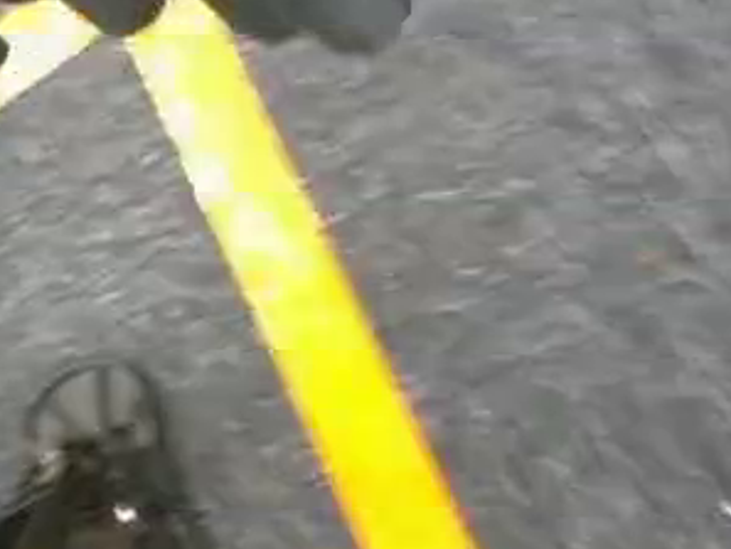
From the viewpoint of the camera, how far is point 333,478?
62.2 centimetres

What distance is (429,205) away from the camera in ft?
2.031

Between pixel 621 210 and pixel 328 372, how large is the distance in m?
0.183

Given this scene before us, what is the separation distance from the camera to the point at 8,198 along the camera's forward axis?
71.9 cm

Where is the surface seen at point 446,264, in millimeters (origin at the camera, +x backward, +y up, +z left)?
(-613, 6, -42)

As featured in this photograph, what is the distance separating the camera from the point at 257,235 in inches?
25.72

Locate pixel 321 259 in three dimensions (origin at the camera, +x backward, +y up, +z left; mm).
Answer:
(-639, 9, 29)

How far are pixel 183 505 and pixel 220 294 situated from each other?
0.134m

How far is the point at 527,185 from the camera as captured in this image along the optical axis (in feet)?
1.979

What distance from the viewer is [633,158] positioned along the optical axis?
23.16 inches

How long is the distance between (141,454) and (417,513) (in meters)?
0.176

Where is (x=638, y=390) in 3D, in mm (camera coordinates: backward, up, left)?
(-575, -59, -135)

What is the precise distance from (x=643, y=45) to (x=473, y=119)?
0.094 metres

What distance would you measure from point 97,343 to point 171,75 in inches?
7.27

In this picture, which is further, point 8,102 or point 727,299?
point 8,102

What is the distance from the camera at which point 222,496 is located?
643 mm

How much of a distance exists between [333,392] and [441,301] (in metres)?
0.083

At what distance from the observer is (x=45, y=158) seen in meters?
0.710

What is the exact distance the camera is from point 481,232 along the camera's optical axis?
60.9cm
